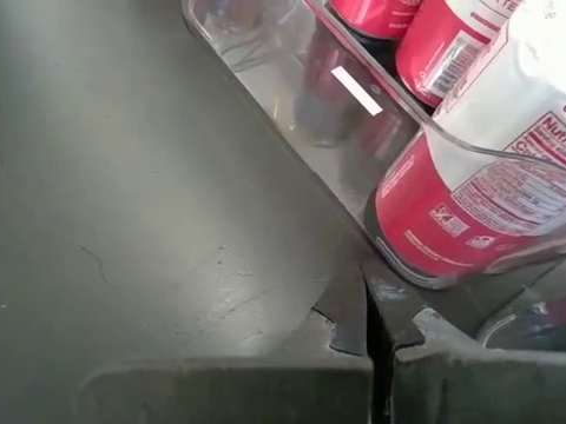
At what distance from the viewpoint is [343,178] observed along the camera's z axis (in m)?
0.210

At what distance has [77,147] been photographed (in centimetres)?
18.8

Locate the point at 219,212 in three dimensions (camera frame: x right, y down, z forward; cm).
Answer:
(-3.0, 0.0, 18.7)

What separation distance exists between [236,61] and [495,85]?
163mm

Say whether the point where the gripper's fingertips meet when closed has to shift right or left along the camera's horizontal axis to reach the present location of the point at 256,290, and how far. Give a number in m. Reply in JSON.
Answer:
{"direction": "left", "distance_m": 0.031}

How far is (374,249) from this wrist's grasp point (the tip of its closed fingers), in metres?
0.090

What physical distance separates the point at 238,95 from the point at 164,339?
0.137 metres

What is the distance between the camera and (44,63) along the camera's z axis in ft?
0.680

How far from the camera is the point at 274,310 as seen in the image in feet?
0.557

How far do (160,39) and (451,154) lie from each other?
0.605 ft

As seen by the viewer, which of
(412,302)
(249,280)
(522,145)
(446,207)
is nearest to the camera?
(412,302)

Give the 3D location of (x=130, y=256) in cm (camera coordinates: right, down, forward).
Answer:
(-6.5, 1.9, 16.9)

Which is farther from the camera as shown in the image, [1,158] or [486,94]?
[1,158]

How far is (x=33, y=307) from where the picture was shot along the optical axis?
0.153 m

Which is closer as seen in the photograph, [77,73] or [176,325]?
[176,325]

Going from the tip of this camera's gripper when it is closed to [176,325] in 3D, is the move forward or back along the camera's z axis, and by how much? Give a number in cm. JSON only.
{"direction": "forward", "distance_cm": 5.2}

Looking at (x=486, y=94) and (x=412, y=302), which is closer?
(x=412, y=302)

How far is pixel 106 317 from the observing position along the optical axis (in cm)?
15.6

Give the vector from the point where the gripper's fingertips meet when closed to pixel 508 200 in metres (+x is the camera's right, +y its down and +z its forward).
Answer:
(0.055, -0.023, 0.012)

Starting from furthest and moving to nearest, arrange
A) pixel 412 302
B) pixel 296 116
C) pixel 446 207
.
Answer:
1. pixel 296 116
2. pixel 446 207
3. pixel 412 302

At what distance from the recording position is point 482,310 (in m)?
0.190

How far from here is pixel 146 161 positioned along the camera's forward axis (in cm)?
19.2

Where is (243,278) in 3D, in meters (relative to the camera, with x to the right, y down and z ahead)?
(-0.017, 0.030, 0.174)

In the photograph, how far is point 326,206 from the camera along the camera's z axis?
20.0 cm

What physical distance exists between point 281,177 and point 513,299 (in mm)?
142

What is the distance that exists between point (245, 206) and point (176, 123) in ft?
0.196
